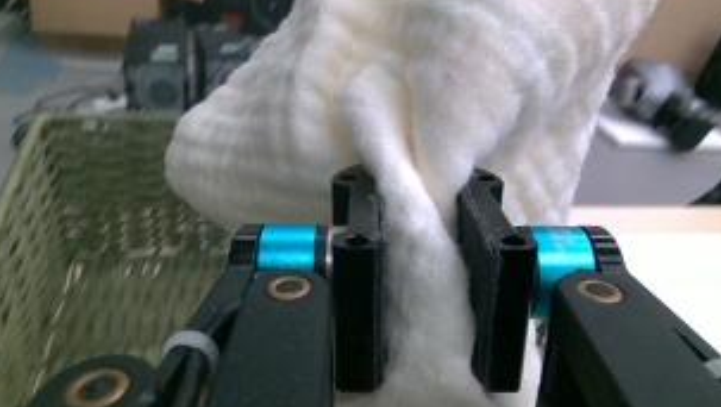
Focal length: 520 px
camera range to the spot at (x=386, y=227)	9.4 cm.
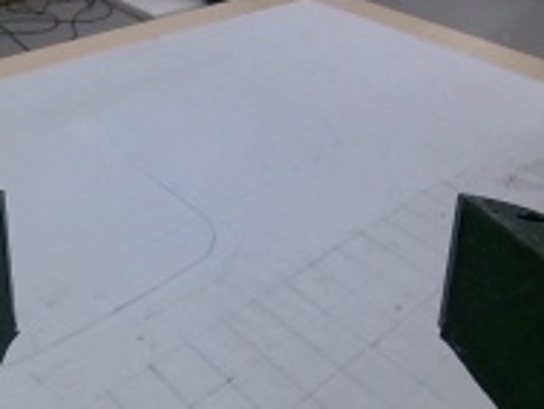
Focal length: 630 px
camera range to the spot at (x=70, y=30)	215.9 cm.
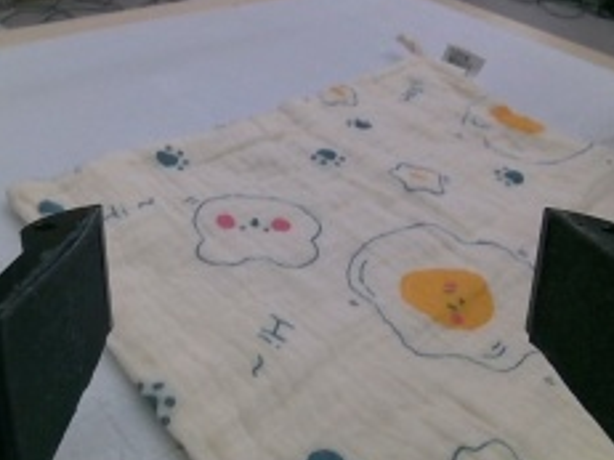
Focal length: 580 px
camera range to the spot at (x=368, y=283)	23.6 cm.
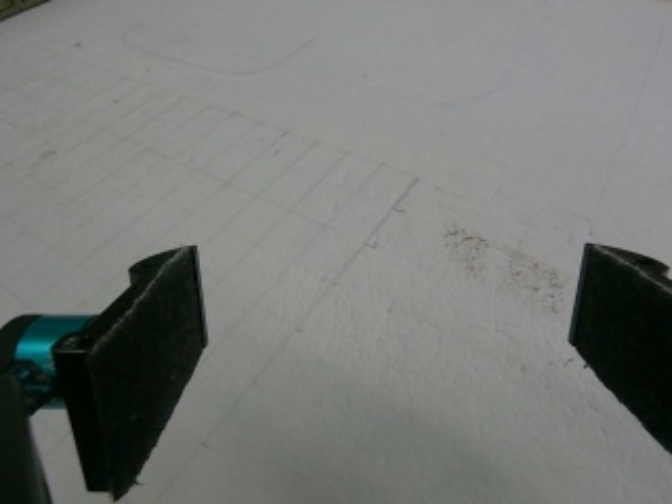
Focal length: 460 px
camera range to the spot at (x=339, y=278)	17.9 cm.
